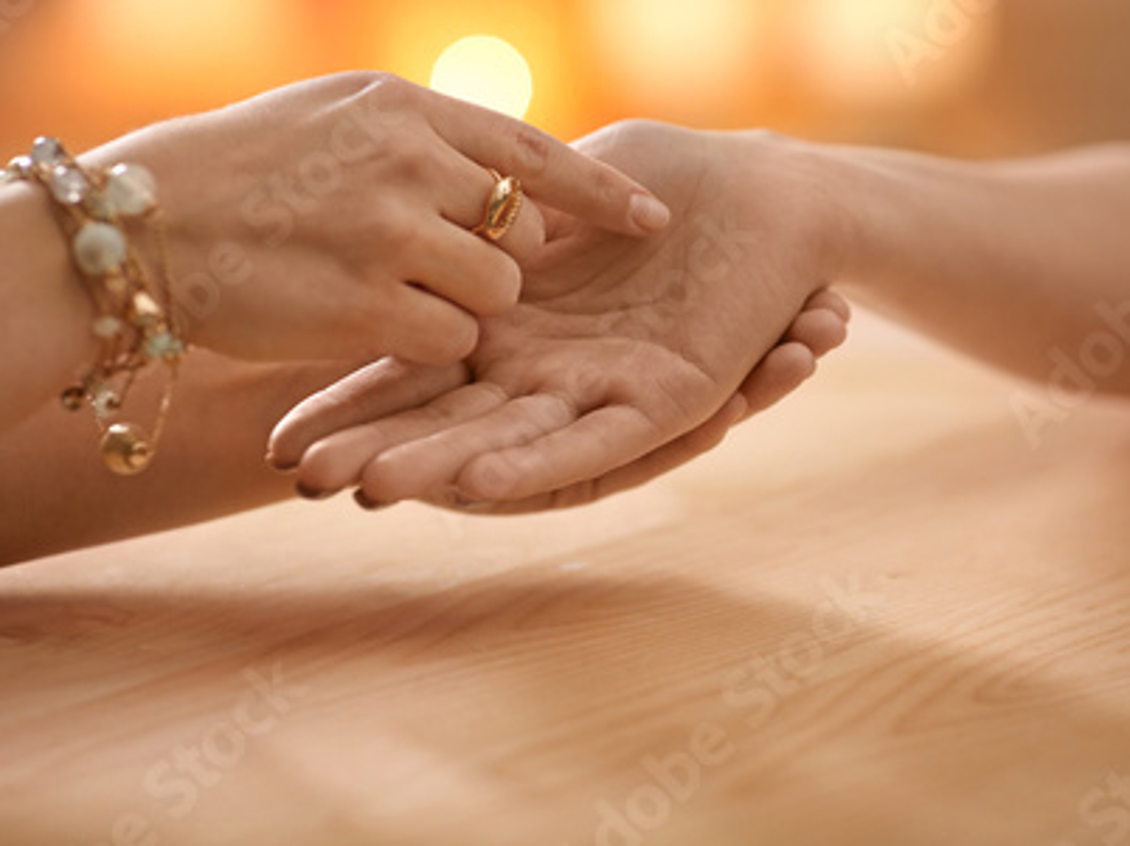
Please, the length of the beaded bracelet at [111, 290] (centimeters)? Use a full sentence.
The longest side of the beaded bracelet at [111, 290] is approximately 8.0 cm.
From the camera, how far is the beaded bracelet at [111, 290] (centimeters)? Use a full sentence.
The distance from the camera to the beaded bracelet at [111, 290] is 55.6 cm.
